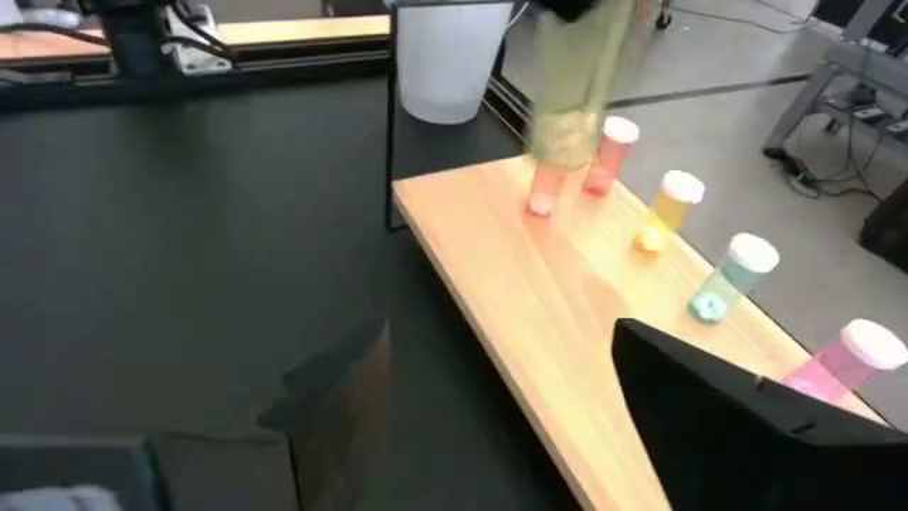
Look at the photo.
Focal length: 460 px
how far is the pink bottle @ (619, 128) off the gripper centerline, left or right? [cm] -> right 12.0
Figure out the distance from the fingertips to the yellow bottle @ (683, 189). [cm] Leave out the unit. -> 26.3
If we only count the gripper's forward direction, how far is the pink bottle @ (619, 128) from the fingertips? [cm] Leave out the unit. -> 28.3
